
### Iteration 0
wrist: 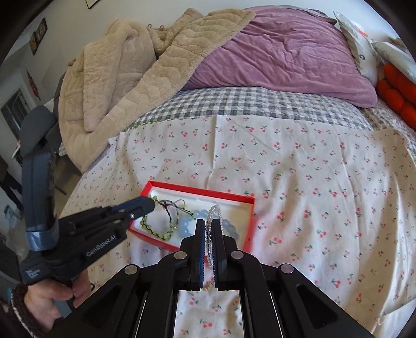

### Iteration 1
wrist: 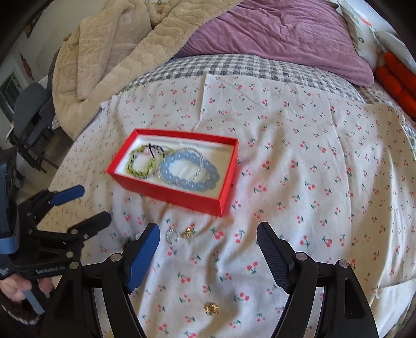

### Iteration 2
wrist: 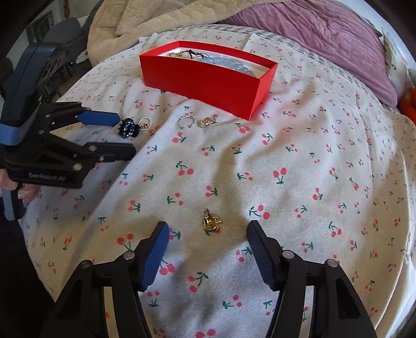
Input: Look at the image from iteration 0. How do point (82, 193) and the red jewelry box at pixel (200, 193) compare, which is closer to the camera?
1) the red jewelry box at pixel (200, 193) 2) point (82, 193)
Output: 1
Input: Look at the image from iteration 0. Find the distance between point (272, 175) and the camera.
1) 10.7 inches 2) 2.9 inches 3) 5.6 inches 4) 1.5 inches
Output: 1
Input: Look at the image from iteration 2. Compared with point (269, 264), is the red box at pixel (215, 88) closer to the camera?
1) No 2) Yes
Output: 1
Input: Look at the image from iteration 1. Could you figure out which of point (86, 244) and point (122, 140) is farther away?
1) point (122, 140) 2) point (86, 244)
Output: 1
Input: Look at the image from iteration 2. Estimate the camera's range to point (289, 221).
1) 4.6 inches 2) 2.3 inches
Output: 1
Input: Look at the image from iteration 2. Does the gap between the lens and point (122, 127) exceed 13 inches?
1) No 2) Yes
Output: 1
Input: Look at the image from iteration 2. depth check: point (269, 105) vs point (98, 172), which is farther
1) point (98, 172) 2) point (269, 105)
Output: 2
